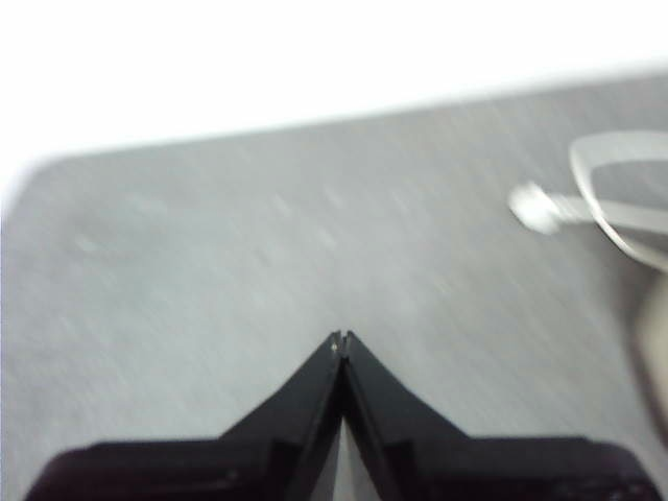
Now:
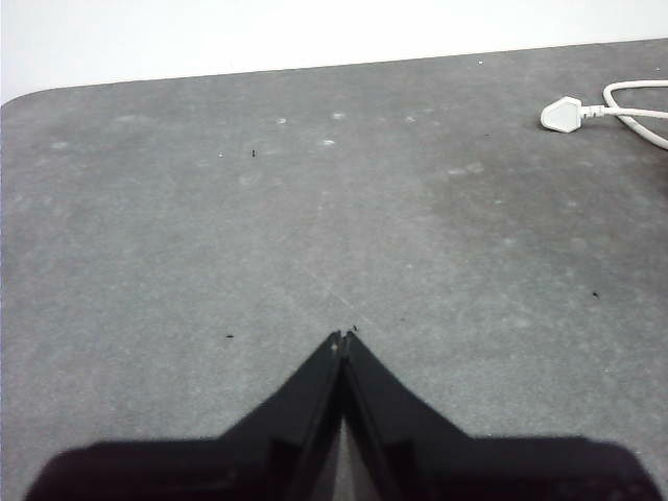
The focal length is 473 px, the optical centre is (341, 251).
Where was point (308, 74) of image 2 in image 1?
[304, 135]
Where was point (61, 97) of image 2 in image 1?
[76, 172]
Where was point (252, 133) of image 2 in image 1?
[257, 226]
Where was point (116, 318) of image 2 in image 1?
hidden
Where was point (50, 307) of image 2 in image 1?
hidden
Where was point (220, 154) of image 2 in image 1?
[231, 259]
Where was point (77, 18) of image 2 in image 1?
[83, 100]
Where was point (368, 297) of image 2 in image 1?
hidden
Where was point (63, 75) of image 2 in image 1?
[74, 148]
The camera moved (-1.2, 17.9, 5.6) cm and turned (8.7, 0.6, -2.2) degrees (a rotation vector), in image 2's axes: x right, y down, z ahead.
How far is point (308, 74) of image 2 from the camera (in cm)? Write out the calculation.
Match in image 1: (304, 135)
Lens distortion: small
Without the rotation = (304, 135) rotated by (-8.7, -0.6, 2.2) degrees = (303, 207)
Disparity in y = 207 - 74 = 133 px
Pixels from centre = 207 - 251 = -44 px
Depth = (focal length * move down - pixels from centre * move ahead) / disparity = (473 * 17.9 - (-44) * 5.6) / 133 = (8466.7 - (-246.4)) / 133 = 8713.1 / 133 = 65.5 cm
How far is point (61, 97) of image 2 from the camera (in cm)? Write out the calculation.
Match in image 1: (76, 172)
Lens distortion: small
Without the rotation = (76, 172) rotated by (-8.7, -0.6, 2.2) degrees = (75, 234)
Disparity in y = 234 - 97 = 137 px
Pixels from centre = 234 - 251 = -17 px
Depth = (focal length * move down - pixels from centre * move ahead) / disparity = (473 * 17.9 - (-17) * 5.6) / 137 = (8466.7 - (-95.2)) / 137 = 8561.9 / 137 = 62.5 cm
